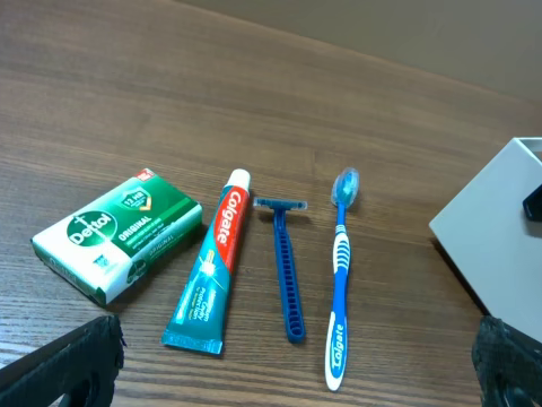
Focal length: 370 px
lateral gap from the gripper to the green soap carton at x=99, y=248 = 11.6 centimetres left
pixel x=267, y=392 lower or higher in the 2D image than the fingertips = lower
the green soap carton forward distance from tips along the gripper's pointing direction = 10.9 centimetres
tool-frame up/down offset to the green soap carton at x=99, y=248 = 4.4 centimetres down
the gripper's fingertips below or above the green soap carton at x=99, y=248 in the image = below
